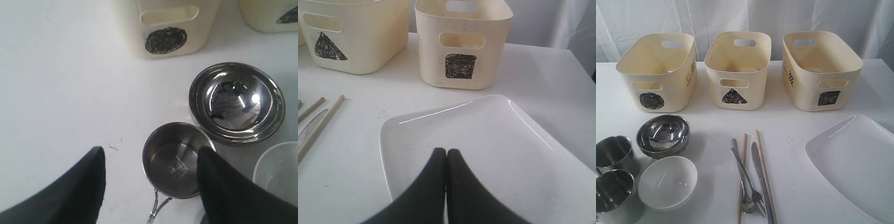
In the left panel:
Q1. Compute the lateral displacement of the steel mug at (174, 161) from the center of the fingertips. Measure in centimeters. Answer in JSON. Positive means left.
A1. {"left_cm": -3.5}

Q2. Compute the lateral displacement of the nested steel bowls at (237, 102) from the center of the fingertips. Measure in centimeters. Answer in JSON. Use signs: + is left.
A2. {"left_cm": -12.2}

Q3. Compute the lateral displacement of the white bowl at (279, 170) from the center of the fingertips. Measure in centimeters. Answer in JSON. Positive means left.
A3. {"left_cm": -17.2}

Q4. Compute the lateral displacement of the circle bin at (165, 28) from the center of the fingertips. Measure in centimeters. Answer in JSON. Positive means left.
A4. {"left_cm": -2.4}

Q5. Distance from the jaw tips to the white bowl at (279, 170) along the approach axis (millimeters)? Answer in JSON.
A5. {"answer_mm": 155}

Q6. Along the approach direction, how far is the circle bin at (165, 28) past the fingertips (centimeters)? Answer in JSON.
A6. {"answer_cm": 25.4}

